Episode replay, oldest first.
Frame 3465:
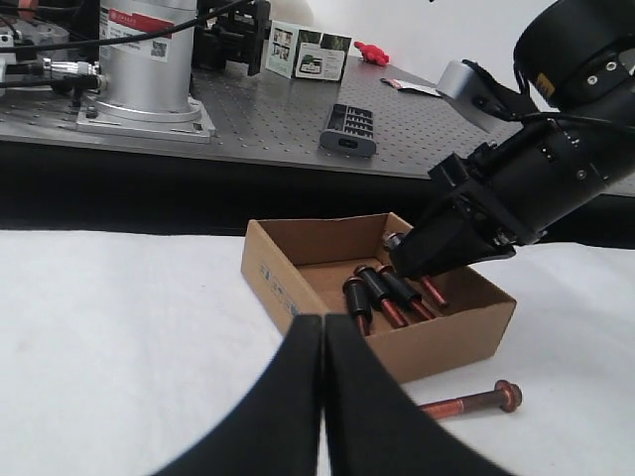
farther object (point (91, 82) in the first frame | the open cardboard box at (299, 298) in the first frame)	Point (91, 82) in the first frame.
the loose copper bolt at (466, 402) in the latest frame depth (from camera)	304 millimeters.
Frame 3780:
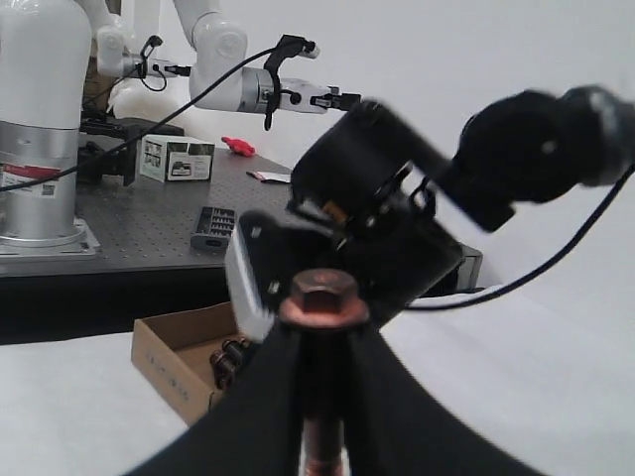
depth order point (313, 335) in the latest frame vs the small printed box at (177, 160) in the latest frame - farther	The small printed box at (177, 160) in the latest frame.
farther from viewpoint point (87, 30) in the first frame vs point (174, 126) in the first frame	Point (87, 30) in the first frame.
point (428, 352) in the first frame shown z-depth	315 millimeters.
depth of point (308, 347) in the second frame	103 millimeters.
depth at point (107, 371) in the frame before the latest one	276 millimeters.
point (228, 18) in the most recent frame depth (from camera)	756 millimeters.
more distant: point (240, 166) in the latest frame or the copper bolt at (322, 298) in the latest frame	Point (240, 166) in the latest frame.
